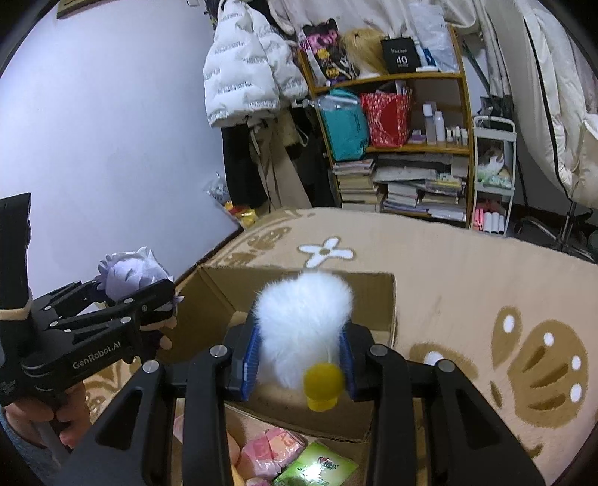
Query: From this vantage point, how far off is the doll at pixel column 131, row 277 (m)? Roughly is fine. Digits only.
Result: 0.14
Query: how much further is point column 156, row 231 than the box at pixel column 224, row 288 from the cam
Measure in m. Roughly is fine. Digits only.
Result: 0.75
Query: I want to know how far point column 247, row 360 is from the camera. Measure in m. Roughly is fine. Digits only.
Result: 0.07
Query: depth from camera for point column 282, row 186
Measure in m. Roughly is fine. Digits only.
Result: 1.19
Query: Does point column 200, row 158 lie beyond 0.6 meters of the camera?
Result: Yes
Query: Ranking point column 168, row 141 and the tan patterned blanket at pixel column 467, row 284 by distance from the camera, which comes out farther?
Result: point column 168, row 141
